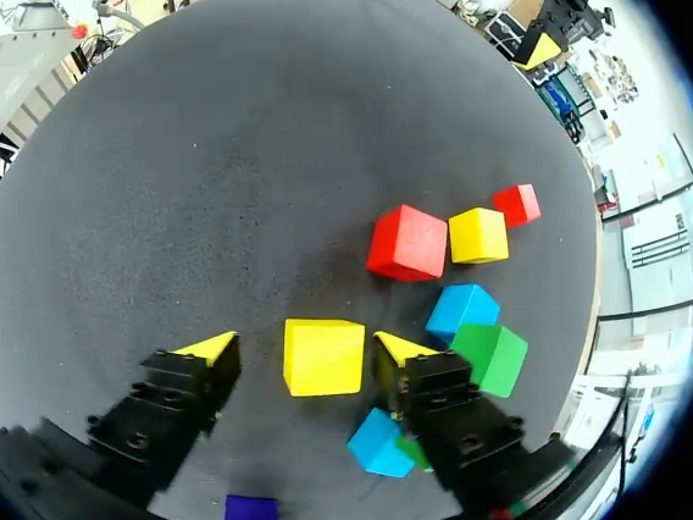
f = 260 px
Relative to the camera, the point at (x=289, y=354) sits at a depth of 10.2 centimetres.
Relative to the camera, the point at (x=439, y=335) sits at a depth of 14.0 centimetres.
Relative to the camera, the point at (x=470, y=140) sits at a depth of 19.0 centimetres.
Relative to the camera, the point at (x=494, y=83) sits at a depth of 23.8 centimetres.
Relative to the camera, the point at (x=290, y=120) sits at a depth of 13.7 centimetres.
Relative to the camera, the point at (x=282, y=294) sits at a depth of 12.4 centimetres.
